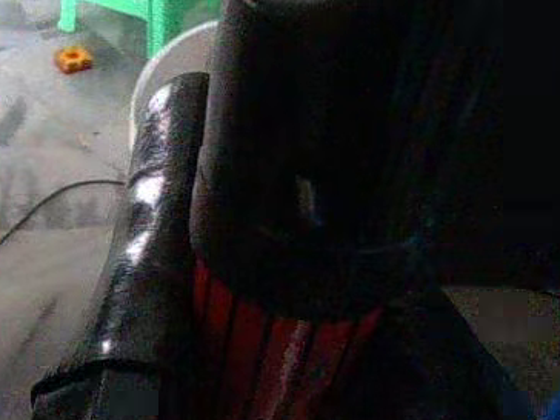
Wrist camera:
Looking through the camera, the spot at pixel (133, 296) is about 2.6 inches away.
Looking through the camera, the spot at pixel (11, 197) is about 42.6 inches away.
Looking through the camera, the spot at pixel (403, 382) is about 2.4 inches away.
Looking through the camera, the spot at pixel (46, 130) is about 48.2 inches away.
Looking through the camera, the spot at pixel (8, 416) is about 32.2 inches away.
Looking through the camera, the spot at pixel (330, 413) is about 3.0 inches away.
